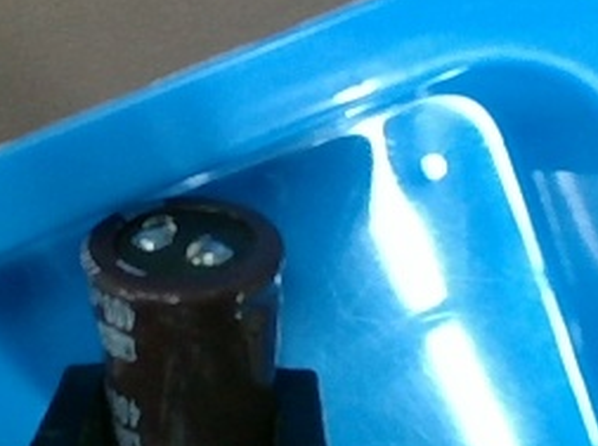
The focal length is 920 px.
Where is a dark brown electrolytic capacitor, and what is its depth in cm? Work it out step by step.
Position in the image: (183, 274)
Endpoints: (109, 405), (273, 405)
Span in pixels = 273 - 109 = 164 px
Actual span ≈ 2.4 cm
Distance = focal length × actual span / span in pixels = 920 × 2.4 / 164 = 13.5 cm
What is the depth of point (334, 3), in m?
0.160
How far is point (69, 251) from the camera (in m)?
0.164
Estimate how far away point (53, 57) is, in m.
0.158
